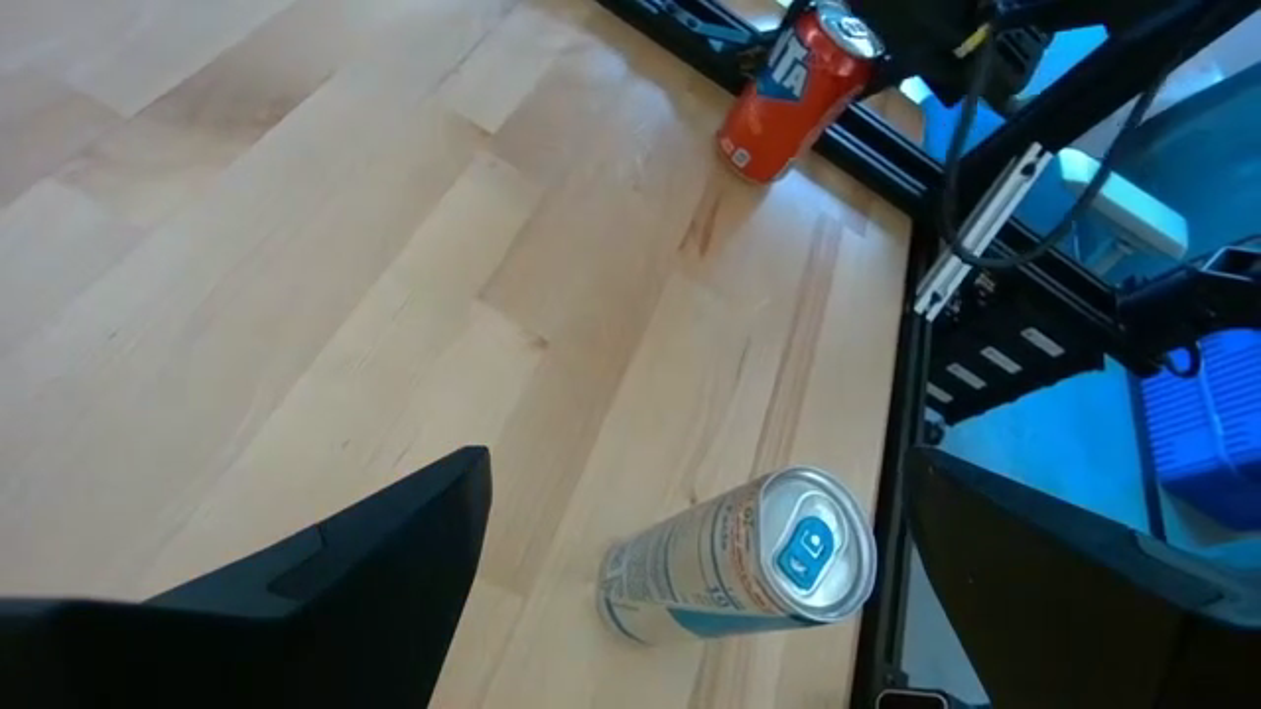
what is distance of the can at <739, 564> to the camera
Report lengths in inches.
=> 8.3 inches.
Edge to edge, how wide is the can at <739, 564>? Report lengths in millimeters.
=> 49 millimeters.
